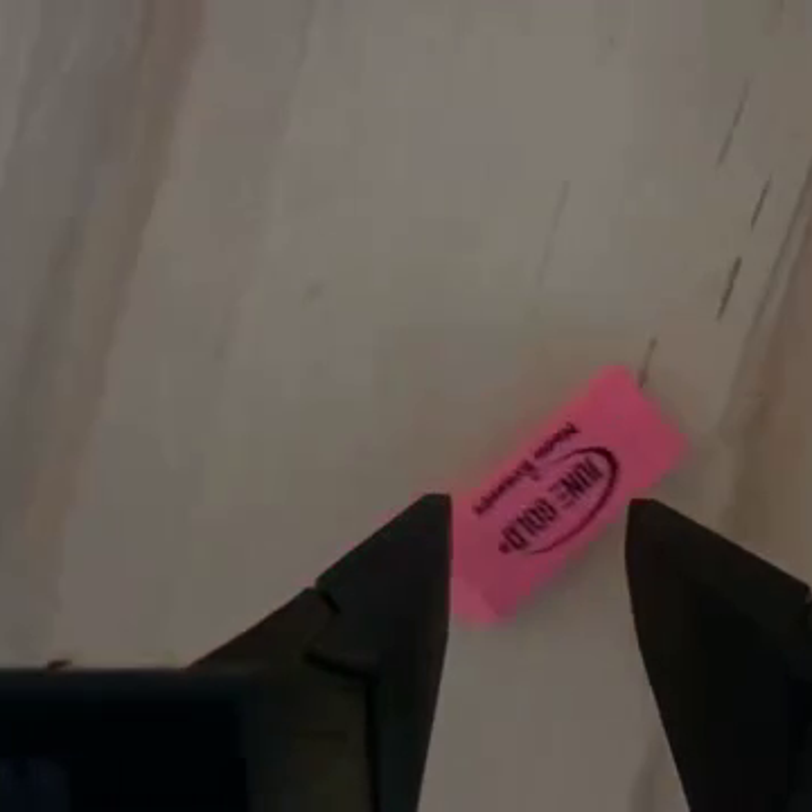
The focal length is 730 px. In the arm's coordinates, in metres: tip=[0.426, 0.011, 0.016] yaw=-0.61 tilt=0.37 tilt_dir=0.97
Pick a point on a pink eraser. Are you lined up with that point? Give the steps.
Pink eraser: pixel (562, 495)
Going straight down, the gripper lands at: (544, 524)
Error right in the image ≈ 0.004 m
Error up in the image ≈ 0.005 m
Image right, in the arm's axes = (cos(yaw), sin(yaw)) = (cos(-0.61), sin(-0.61)) = (0.820, -0.573)
Image up, in the arm's axes = (-sin(yaw), cos(yaw)) = (0.573, 0.820)
Move = error right × image right + error up × image up = 0.004 × (0.820, -0.573) + 0.005 × (0.573, 0.820) = (0.006, 0.002) m
Goal = tip + move = (0.426, 0.011) + (0.006, 0.002) = (0.432, 0.013) m
Distance to move = √(0.006² + 0.002²) = 0.006 m
Lined up (within 0.02 m)? 0.006 < 0.02, so yes
